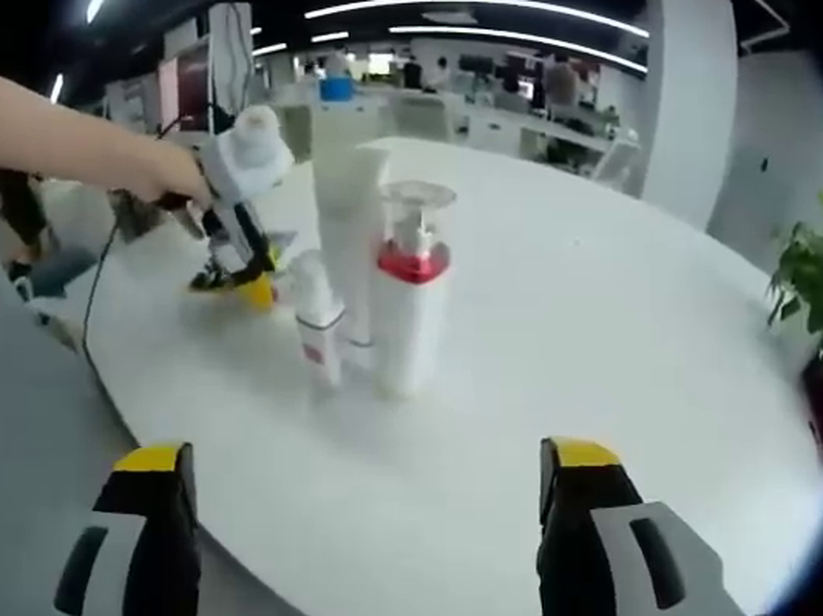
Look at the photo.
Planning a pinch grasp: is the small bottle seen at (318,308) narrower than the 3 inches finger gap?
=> yes
